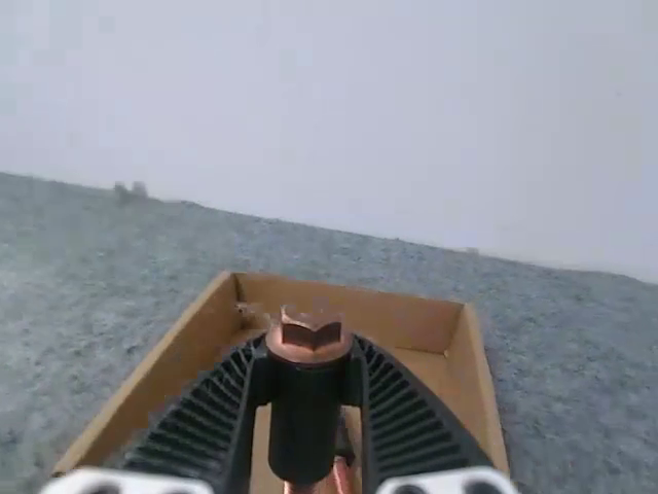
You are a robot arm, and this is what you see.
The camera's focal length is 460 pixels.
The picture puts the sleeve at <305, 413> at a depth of 11.2 centimetres.
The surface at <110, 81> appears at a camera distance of 45.7 centimetres.
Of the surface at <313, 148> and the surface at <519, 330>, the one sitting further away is the surface at <313, 148>.
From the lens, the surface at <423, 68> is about 36.8 centimetres away.
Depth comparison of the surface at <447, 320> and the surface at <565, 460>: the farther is the surface at <447, 320>.
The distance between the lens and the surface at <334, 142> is 41.2 centimetres.
